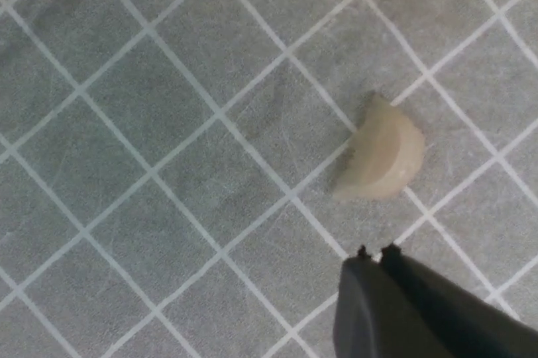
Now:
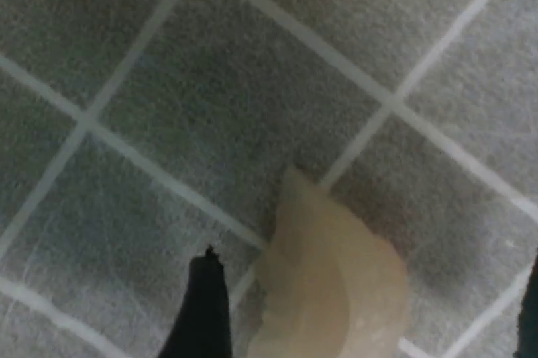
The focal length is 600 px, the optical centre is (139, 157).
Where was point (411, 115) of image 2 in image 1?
[434, 82]
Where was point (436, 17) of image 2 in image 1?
[452, 40]
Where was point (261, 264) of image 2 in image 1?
[352, 139]
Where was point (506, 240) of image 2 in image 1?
[469, 152]
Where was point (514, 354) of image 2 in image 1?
[466, 215]
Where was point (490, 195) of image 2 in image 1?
[465, 127]
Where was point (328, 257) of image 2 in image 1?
[391, 129]
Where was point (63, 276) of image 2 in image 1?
[258, 124]
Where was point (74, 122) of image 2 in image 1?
[281, 51]
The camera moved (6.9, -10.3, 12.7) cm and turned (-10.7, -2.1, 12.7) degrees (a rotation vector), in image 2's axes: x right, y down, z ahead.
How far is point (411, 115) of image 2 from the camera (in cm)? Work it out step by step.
In image 1: (434, 82)
Lens distortion: small
With the camera's turn undone = (434, 82) rotated by (10.7, 2.1, -12.7) degrees = (440, -109)
Shift in y = -109 − 115 = -224 px
Pixels from centre = -109 − 157 = -266 px
Depth = (focal length × move down − pixels from centre × move ahead) ÷ shift = (600 × (-10.3) − (-266) × 12.7) ÷ (-224) = (-6180 − (-3378.2)) ÷ (-224) = -2801.8 ÷ (-224) = 12.5 cm
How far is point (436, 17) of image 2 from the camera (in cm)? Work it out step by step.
In image 1: (452, 40)
Lens distortion: small
With the camera's turn undone = (452, 40) rotated by (10.7, 2.1, -12.7) degrees = (454, -162)
Shift in y = -162 − 17 = -179 px
Pixels from centre = -162 − 157 = -319 px
Depth = (focal length × move down − pixels from centre × move ahead) ÷ shift = (600 × (-10.3) − (-319) × 12.7) ÷ (-179) = (-6180 − (-4051.3)) ÷ (-179) = -2128.7 ÷ (-179) = 11.9 cm
